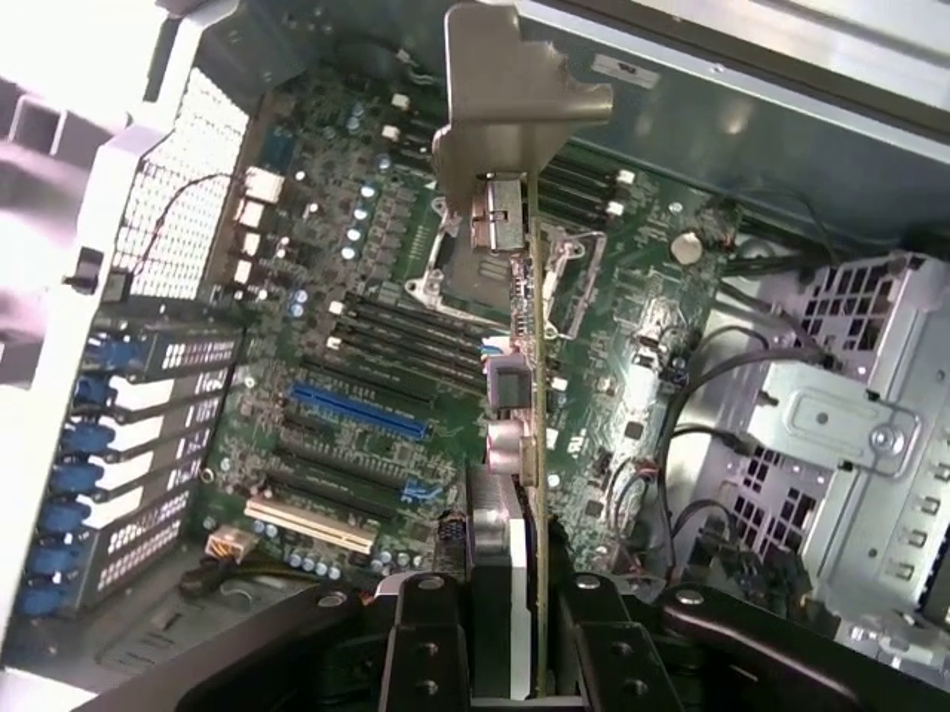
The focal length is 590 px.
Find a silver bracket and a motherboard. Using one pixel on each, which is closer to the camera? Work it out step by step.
Silver bracket: at (817, 416), depth ≈ 30.3 cm
Motherboard: at (354, 423), depth ≈ 38.7 cm
Compare the depths: 30.3 < 38.7
Closer to the camera: silver bracket
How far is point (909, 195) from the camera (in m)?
0.28
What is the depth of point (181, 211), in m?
0.30
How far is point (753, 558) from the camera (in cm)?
30.3
